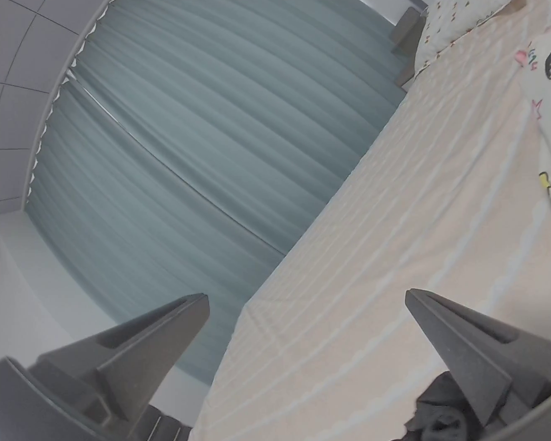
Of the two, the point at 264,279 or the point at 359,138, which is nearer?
the point at 359,138

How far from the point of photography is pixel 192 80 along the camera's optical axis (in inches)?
46.94

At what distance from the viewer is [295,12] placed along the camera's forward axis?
3.335 ft

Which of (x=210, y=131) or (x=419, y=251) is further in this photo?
(x=210, y=131)

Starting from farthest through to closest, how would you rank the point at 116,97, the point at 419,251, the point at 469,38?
the point at 116,97 → the point at 469,38 → the point at 419,251

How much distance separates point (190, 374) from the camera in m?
1.834

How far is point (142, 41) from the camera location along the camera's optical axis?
1149 millimetres

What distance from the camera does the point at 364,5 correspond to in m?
0.940

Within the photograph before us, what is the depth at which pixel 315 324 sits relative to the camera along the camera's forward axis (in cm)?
41.2

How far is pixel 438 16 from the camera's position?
518 millimetres

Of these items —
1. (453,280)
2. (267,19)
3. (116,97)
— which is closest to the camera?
(453,280)

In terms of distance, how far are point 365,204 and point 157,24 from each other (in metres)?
1.868

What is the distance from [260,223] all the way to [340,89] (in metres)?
0.978

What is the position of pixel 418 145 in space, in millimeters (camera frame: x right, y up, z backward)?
(351, 176, -439)

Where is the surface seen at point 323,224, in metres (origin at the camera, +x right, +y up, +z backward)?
(0.186, -0.018, -0.841)

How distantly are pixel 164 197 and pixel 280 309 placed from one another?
1.149 meters

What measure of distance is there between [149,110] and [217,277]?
1.238 meters

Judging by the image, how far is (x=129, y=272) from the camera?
1.598 metres

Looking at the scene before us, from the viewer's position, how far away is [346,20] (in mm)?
1004

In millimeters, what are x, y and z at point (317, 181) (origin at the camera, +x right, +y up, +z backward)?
(251, 236, -1272)

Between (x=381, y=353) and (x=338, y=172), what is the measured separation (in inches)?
45.14

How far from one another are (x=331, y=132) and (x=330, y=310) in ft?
3.562

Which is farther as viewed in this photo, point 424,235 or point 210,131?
point 210,131
